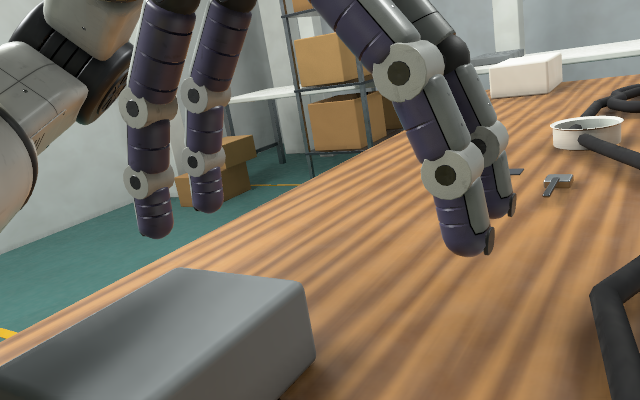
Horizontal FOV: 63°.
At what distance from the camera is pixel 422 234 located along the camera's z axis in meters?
0.813

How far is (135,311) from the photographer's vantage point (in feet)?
1.621

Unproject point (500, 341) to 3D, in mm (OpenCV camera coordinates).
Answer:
(174, 137, 508)

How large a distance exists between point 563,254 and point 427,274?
173 millimetres

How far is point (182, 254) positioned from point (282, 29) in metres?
5.505

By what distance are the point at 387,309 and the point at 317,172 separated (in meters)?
4.682

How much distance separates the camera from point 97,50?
0.576 m

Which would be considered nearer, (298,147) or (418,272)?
(418,272)

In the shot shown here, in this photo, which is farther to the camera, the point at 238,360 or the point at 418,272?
the point at 418,272

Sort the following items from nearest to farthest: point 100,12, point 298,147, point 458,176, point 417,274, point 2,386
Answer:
point 458,176 < point 2,386 < point 100,12 < point 417,274 < point 298,147

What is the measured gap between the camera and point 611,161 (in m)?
1.023

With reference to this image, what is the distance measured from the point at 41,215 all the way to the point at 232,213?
1704 millimetres

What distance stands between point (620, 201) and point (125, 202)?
5.051 metres

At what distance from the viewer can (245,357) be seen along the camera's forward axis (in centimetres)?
43.1

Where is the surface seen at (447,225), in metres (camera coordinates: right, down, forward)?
(0.065, 0.013, 0.268)

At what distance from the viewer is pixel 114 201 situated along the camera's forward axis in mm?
5146

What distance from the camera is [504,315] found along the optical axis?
0.551 meters

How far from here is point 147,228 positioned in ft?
1.261

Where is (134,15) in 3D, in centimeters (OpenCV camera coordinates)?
(-20.2, -20.1, 57.3)

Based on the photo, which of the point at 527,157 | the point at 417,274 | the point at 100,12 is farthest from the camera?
the point at 527,157

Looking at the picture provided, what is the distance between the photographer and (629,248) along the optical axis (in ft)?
2.142

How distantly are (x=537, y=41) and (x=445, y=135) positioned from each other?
5912 millimetres
